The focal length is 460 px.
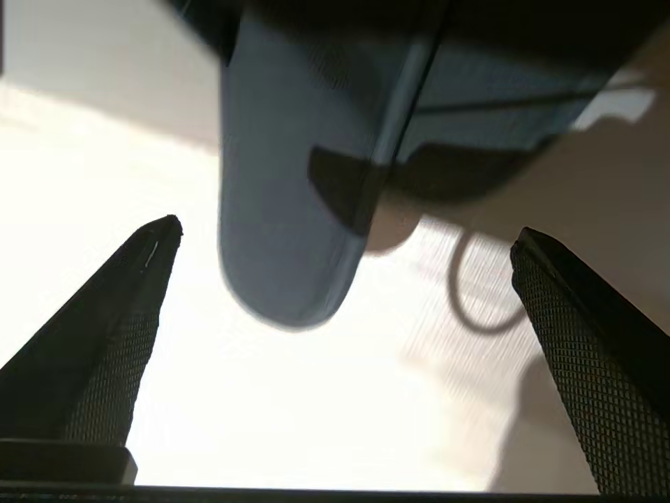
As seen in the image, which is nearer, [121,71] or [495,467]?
[121,71]

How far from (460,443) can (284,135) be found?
0.832 feet

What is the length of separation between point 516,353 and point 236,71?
0.238 m

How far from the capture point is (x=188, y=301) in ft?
1.224

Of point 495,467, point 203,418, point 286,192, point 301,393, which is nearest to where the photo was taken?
point 286,192

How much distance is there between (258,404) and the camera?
0.381 m

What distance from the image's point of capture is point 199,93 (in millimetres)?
233

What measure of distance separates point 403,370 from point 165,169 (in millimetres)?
233

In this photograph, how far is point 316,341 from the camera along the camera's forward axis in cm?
34.5

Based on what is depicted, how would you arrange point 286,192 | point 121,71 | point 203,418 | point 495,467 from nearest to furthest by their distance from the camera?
point 286,192, point 121,71, point 495,467, point 203,418

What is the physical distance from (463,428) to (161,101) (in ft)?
0.955

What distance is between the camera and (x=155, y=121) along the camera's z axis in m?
0.248

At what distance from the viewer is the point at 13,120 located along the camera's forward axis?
0.377m

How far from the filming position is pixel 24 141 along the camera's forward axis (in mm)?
380

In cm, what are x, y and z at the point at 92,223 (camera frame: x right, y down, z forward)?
(-21.1, -2.4, 38.3)

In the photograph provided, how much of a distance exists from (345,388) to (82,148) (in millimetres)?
287

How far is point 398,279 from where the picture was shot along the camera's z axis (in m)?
0.310

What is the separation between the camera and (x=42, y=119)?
0.366 m

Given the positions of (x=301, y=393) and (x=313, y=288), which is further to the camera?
(x=301, y=393)

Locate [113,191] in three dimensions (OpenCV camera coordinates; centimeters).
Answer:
(-18.3, -4.9, 36.4)

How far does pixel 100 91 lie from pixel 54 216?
0.639 ft

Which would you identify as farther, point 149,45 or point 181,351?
point 181,351

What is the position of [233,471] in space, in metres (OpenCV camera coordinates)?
(-0.095, 0.205, 0.415)
